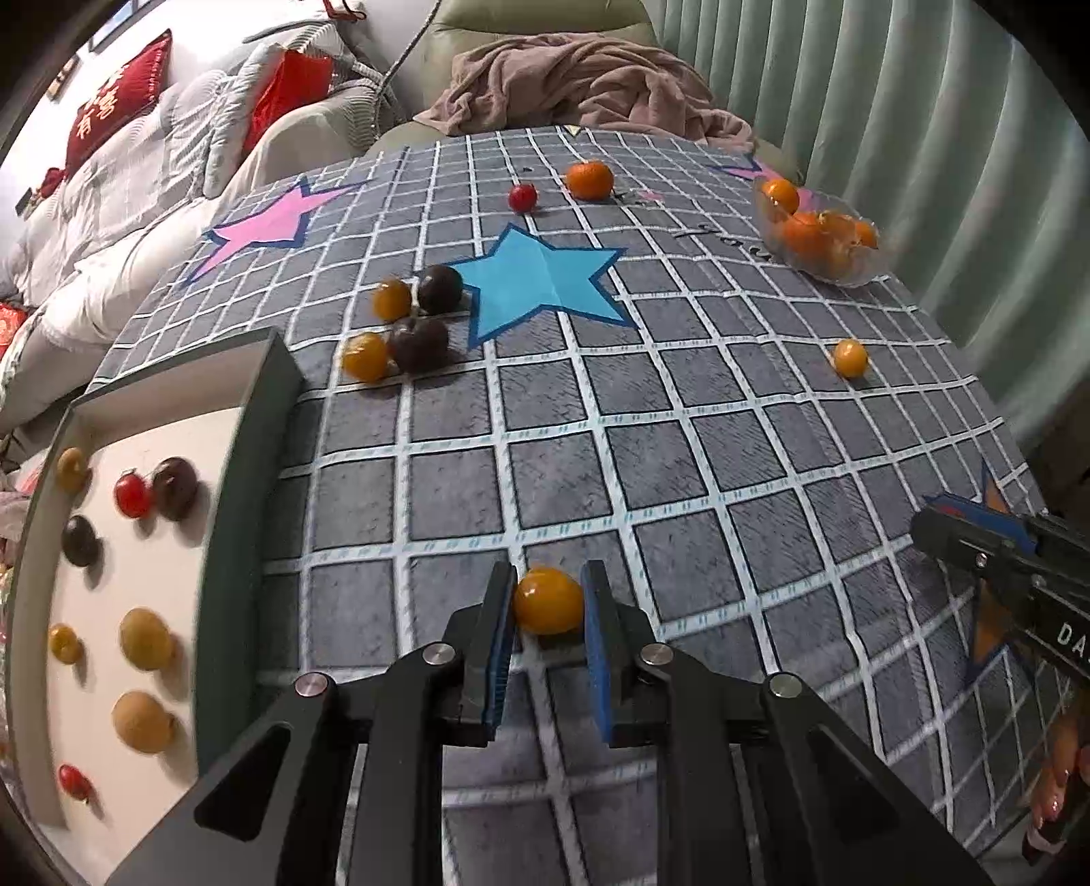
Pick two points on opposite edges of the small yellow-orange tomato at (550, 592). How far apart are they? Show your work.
Actual size ≈ 2.0 cm
Opposite edges: (545, 637), (553, 567)
Size in pixels = √((553 - 545)² + (637 - 567)²) = 70 px
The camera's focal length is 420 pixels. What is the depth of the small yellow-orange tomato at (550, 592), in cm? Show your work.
Distance = focal length × actual size / size in pixels = 420 × 2.0 / 70 = 12.0 cm
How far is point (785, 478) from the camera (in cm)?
15.9
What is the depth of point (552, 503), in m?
0.152
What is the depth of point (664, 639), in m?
0.126
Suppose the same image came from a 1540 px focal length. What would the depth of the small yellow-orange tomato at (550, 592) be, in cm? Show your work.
Distance = focal length × actual size / size in pixels = 1540 × 2.0 / 70 = 44.0 cm
